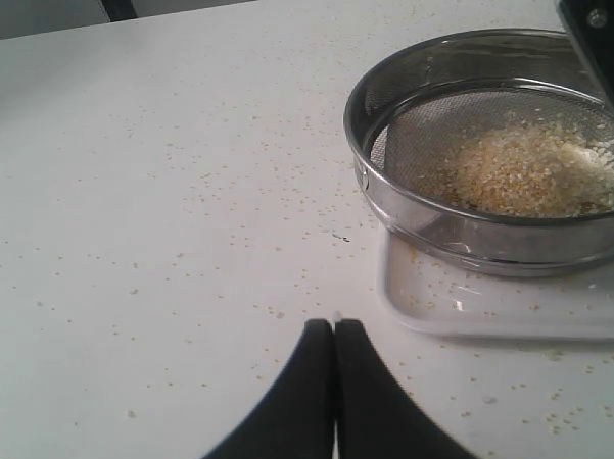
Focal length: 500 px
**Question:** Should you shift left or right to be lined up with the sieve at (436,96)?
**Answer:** right

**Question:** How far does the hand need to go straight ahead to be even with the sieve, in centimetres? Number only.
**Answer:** 29.9

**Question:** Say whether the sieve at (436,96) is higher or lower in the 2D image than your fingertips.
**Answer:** higher

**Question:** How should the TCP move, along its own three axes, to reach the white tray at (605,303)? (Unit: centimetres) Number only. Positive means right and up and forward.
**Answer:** (14.3, -6.0, 13.1)

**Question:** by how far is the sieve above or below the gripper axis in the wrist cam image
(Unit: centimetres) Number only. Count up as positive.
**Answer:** 2.6

